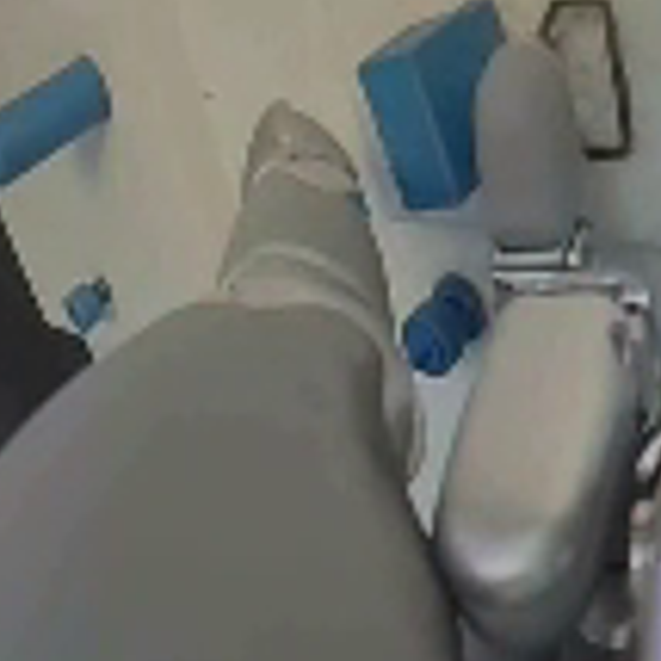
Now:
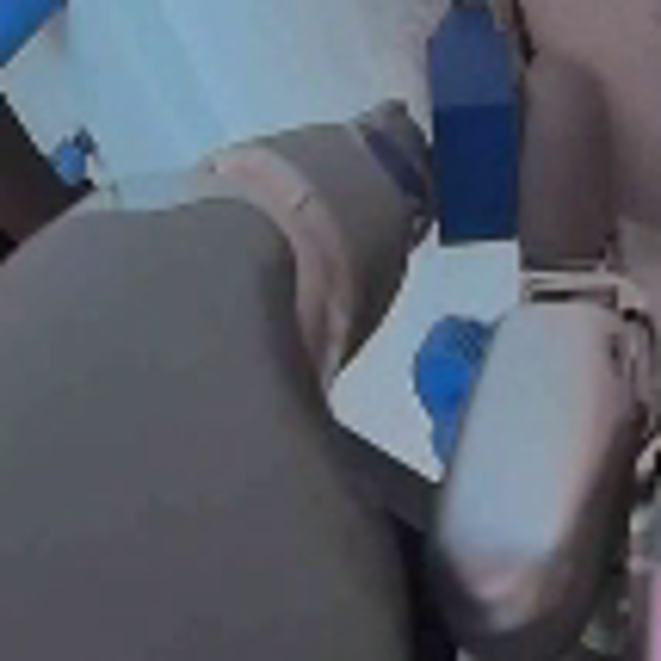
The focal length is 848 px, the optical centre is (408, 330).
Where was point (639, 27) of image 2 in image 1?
out of view
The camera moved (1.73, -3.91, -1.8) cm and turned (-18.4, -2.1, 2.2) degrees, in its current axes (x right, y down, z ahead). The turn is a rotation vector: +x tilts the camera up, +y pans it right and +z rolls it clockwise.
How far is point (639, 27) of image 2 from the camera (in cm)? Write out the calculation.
In image 1: out of view, so can't triangulate
Estimated depth ~ 11.3 cm
